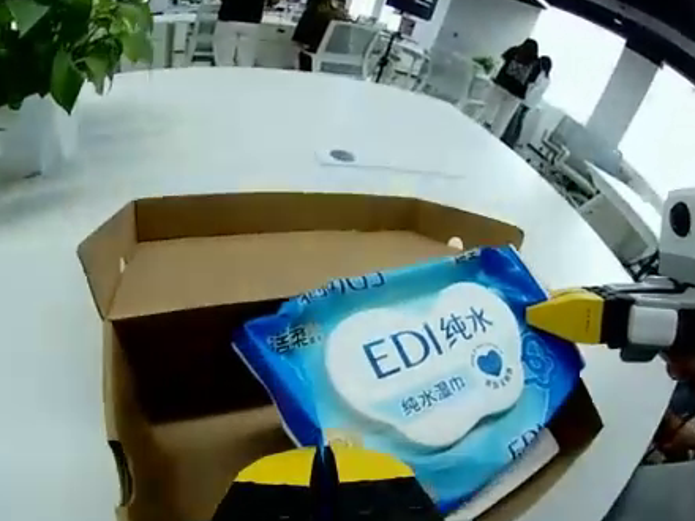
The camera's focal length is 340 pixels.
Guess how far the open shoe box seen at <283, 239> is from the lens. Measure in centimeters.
Around 29.6 centimeters.
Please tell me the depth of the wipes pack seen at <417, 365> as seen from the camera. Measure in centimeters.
Around 14.0 centimeters.
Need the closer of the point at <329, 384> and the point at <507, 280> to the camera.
The point at <329, 384>.
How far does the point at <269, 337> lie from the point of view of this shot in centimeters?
Around 13.3 centimeters.
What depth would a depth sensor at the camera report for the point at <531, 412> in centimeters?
Around 13.9 centimeters.
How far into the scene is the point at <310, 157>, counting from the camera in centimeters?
Around 48.6 centimeters.
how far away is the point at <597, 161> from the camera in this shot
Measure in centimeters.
Around 321.2 centimeters.
